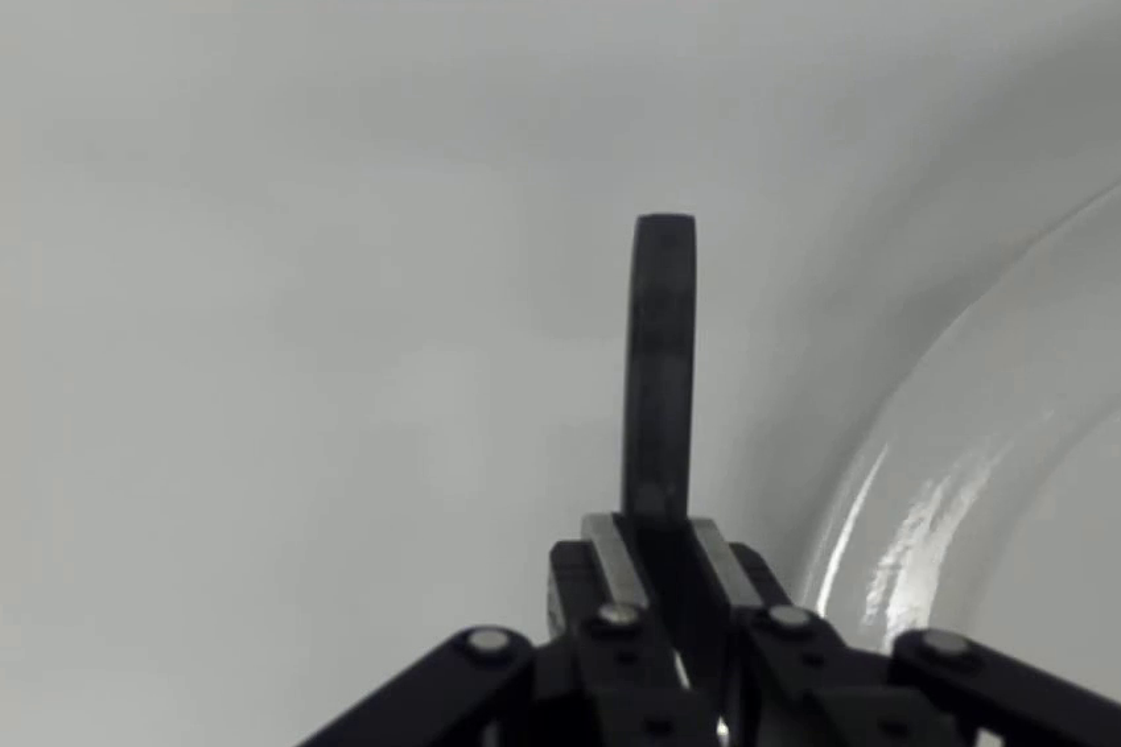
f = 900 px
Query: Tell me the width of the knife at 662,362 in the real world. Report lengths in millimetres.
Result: It measures about 12 millimetres.
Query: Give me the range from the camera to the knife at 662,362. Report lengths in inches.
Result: Roughly 6.3 inches from the viewpoint.
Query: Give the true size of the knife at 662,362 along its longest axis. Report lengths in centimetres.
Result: close to 5.6 centimetres
